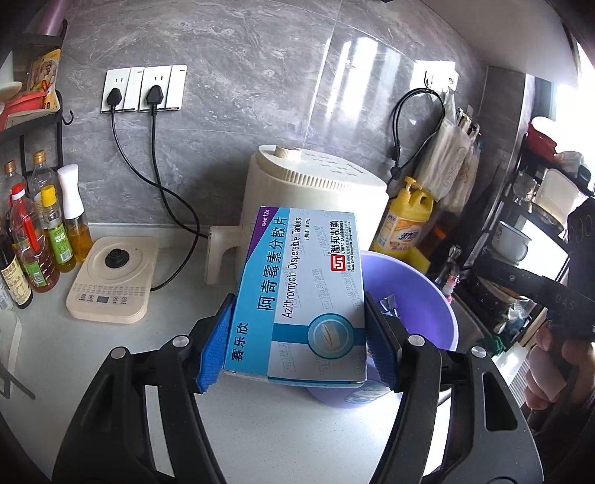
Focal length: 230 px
grip width for the box ... 6.1 centimetres
the purple trash bin seen at (426, 315) distance from the white appliance seen at (283, 177) ... 26.6 centimetres
nearest pick (the white appliance seen at (283, 177), the box) ... the box
the purple trash bin seen at (426, 315) depth value ... 27.3 centimetres
